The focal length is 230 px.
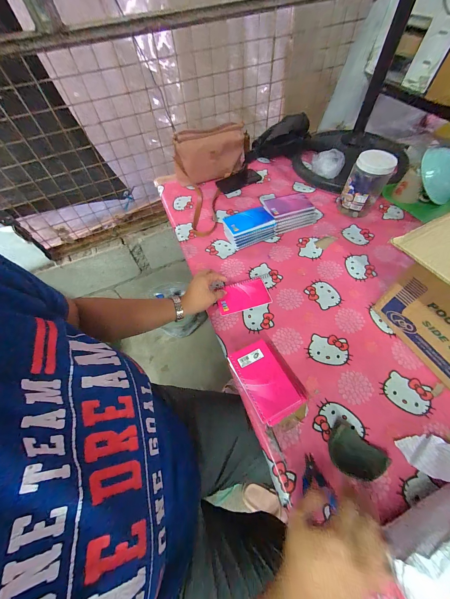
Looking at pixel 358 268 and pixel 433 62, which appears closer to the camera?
pixel 358 268

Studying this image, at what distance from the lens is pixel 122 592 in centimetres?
16.4

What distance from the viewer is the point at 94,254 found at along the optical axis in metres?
0.981

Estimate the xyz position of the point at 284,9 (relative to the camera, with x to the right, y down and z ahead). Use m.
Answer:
(0.182, -0.891, 0.695)

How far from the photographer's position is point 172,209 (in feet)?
2.596

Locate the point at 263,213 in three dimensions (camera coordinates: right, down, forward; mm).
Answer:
(111, -249, 656)

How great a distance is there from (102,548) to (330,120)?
4.819 ft

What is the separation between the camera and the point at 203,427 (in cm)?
43.5

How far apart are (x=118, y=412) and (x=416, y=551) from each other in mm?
387

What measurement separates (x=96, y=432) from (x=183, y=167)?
81.8cm

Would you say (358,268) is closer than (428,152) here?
Yes

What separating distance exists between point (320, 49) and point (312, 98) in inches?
6.04

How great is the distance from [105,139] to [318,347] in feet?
2.970

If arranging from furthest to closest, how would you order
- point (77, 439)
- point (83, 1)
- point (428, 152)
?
point (83, 1) → point (428, 152) → point (77, 439)

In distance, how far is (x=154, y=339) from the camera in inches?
51.97

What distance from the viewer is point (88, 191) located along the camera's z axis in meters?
0.838

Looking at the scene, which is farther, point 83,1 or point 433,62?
point 83,1

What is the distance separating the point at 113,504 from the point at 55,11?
900mm

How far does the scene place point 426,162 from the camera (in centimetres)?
68.0

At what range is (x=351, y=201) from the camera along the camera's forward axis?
67.6cm

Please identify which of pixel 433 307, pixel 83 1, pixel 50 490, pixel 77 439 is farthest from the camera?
pixel 83 1

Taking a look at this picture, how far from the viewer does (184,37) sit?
0.642 m

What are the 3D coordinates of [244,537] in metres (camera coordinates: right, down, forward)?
(0.037, 0.447, 0.425)
